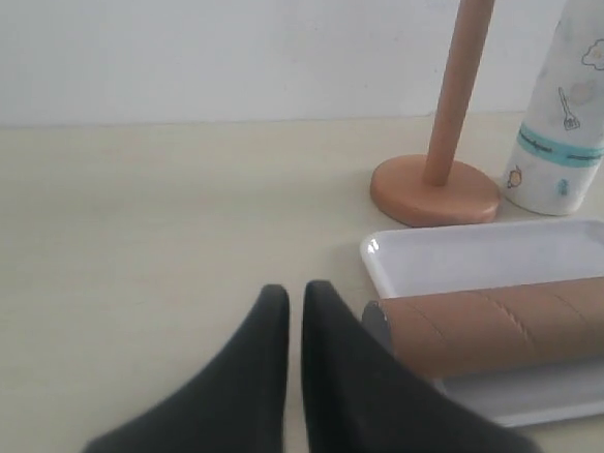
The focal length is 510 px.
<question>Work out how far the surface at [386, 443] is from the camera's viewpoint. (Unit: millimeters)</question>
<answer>approximately 56 millimeters</answer>
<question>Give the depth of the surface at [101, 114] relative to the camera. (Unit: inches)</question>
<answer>approximately 24.7 inches</answer>
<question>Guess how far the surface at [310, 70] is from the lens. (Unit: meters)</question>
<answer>approximately 0.651 meters</answer>
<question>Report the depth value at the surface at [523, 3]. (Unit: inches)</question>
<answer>approximately 25.7 inches</answer>
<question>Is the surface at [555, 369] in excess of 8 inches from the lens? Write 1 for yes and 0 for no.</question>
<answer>1</answer>
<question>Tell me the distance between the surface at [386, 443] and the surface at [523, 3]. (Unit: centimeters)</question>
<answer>approximately 72.6 centimeters</answer>
